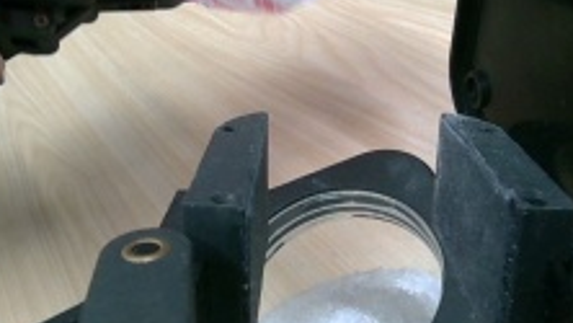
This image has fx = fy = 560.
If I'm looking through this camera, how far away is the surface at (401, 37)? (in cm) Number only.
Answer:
34.1
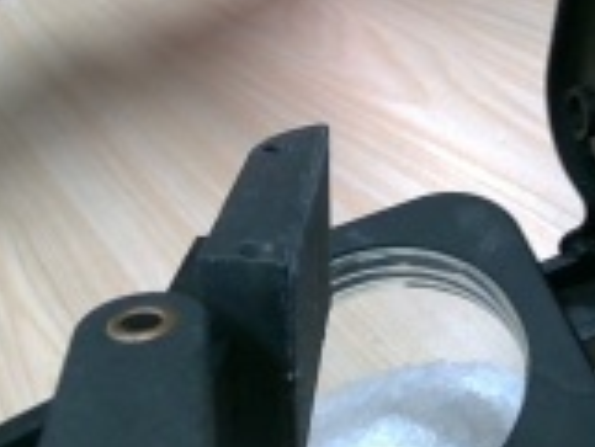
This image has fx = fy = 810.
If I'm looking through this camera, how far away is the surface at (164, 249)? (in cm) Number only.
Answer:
30.8
